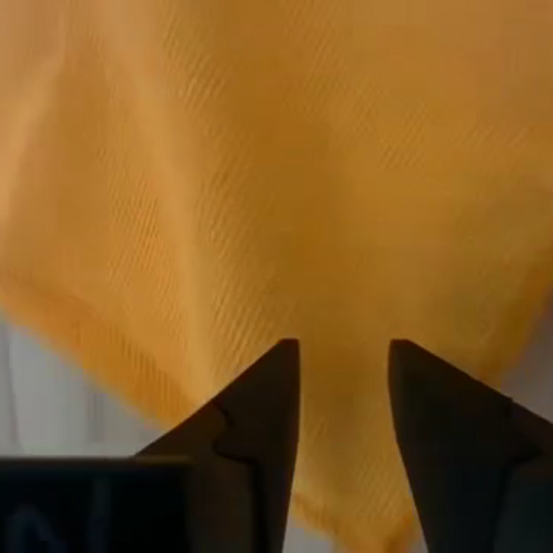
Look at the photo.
<question>How far to go forward till I'm level with the yellow cloth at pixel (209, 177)?</question>
<answer>3.7 centimeters</answer>
<question>Sideways and up-down adjustment to point the claw at the yellow cloth?</question>
<answer>left: 3.6 centimeters, then up: 3.6 centimeters</answer>
